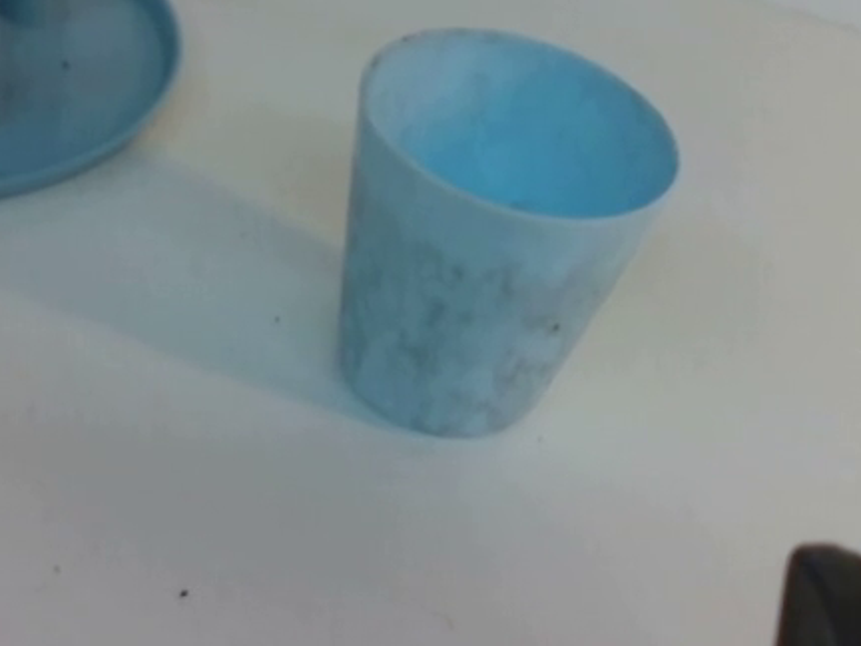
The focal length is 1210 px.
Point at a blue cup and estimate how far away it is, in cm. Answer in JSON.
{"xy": [493, 228], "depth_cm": 27.1}
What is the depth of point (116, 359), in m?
0.325
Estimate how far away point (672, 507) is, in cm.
33.3
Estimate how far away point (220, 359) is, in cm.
33.4
